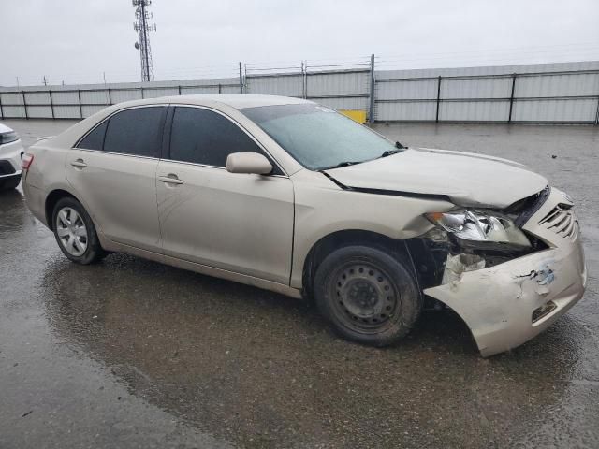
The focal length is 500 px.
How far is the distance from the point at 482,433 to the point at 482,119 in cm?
2057

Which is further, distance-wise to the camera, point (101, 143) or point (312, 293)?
point (101, 143)

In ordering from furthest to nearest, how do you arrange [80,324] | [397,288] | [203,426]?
[80,324], [397,288], [203,426]

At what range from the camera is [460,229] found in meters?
2.91

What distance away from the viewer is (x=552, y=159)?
1083cm

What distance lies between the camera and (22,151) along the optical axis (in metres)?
8.34

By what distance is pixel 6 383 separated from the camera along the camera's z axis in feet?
9.55

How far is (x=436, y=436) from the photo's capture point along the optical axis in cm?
243

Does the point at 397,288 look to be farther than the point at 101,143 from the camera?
No

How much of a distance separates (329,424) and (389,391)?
0.44 metres

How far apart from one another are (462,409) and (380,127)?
61.6 ft

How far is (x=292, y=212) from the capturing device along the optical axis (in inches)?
130

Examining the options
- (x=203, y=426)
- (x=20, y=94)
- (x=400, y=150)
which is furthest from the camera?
(x=20, y=94)

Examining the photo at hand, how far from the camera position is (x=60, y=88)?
30766 mm

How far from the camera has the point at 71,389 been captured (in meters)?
2.84

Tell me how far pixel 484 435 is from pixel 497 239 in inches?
41.9

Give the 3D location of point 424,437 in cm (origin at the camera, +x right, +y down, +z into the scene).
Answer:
(60, 102, 242)

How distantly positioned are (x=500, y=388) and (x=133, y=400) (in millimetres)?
2004

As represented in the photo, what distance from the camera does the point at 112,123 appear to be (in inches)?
176

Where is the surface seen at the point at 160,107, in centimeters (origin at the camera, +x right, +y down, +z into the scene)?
(-116, -98, 420)

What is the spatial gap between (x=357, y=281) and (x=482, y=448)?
119 centimetres

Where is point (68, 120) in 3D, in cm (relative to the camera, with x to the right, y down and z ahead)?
(-1369, -619, 2995)

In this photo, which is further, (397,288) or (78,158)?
(78,158)
